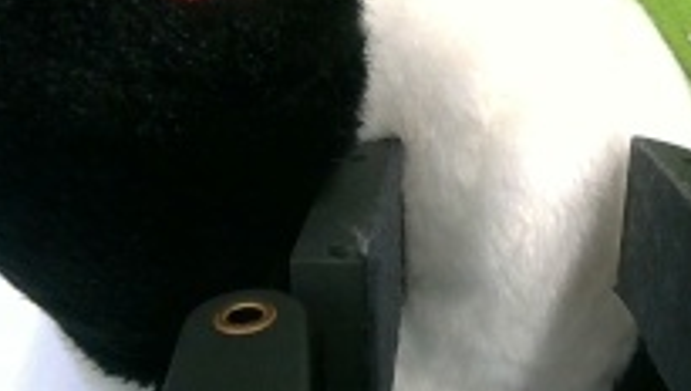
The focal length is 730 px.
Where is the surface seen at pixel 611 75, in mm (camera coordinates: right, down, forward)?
(37, -17, 97)

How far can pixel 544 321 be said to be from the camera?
100 mm

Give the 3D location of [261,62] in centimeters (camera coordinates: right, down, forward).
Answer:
(-0.9, -1.4, 8.0)

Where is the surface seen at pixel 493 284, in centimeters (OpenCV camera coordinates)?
(2.1, 1.2, 9.9)

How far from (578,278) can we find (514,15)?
0.044m

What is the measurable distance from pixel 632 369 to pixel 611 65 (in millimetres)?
44

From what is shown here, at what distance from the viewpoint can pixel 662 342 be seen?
0.084 meters

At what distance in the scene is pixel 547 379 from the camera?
0.340ft

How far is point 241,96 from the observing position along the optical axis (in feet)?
0.259

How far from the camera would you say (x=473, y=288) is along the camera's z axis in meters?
0.101

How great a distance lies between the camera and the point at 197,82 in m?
0.084

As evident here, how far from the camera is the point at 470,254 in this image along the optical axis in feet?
0.327

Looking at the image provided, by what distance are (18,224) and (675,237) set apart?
0.077 m

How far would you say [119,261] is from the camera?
3.31 inches

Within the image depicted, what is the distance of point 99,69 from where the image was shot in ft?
0.277
